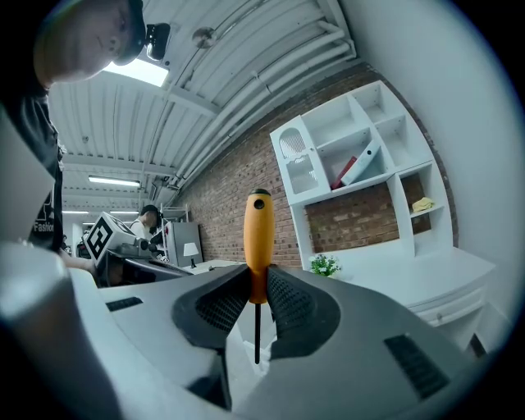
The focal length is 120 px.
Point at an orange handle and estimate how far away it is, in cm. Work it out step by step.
Position in the image: (259, 221)
Edge pixels: (244, 246), (272, 246)
Size in the image = 272 - 244 = 28 px
Real size: about 2.4 cm
Distance from the camera = focal length * real size / size in the image = 120 * 2.4 / 28 = 10.3 cm
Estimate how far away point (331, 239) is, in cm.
95.3
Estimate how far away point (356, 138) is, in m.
0.66
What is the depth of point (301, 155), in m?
0.82
